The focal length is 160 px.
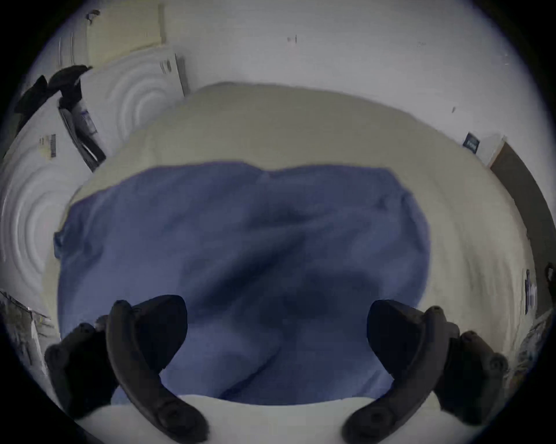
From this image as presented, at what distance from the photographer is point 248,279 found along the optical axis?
14.6 centimetres

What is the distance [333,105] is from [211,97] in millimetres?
418

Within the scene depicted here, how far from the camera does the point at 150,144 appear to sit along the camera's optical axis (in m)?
0.264

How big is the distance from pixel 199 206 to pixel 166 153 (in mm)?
161

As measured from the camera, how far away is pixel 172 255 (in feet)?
0.506

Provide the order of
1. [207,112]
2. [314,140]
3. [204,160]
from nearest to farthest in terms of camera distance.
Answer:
[204,160] < [314,140] < [207,112]

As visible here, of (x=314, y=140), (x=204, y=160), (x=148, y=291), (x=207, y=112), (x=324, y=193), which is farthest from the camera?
(x=207, y=112)

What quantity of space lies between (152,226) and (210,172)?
105mm

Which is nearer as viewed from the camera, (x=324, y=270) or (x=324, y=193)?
(x=324, y=270)

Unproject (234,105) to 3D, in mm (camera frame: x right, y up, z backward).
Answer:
(-118, 318, -362)

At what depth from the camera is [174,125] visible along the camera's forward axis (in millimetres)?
313

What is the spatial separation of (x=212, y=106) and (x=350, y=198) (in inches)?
18.00

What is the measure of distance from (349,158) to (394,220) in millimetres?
111

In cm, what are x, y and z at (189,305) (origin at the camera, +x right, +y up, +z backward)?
(-8.3, -7.7, -12.6)

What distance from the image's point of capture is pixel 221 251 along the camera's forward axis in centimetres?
15.5

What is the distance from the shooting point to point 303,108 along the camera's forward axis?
0.346 meters

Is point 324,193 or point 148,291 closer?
point 148,291

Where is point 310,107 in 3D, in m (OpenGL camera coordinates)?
(0.083, 0.298, -0.354)

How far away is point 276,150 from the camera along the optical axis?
0.733 ft

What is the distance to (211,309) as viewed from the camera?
127 millimetres

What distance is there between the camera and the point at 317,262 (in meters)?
0.153

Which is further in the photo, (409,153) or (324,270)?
(409,153)

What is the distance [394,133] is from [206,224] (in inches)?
18.57
